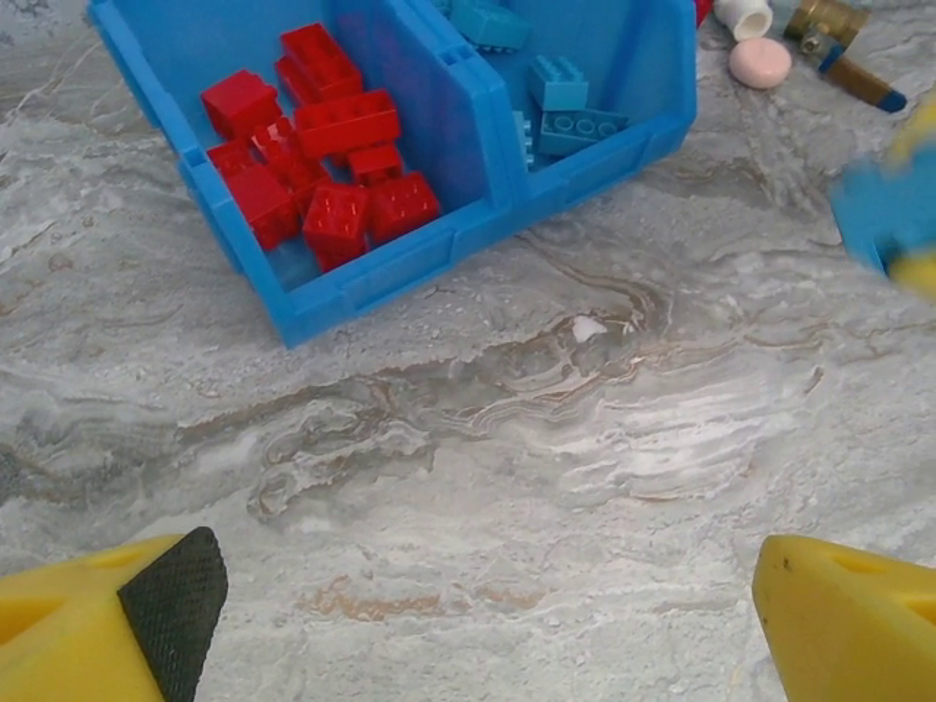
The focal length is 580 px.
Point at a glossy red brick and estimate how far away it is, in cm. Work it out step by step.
Pixel: (242, 103)
Edge pixels: (212, 122), (272, 86)
Size in pixels = √((272 − 212)² + (122 − 86)²) = 70 px
Physical size ≈ 5.0 cm
Depth = focal length × physical size / size in pixels = 580 × 5.0 / 70 = 41.4 cm
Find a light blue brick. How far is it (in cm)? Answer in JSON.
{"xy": [557, 84], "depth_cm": 39.9}
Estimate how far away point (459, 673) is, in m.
0.281
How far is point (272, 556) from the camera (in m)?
0.299
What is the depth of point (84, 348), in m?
0.342
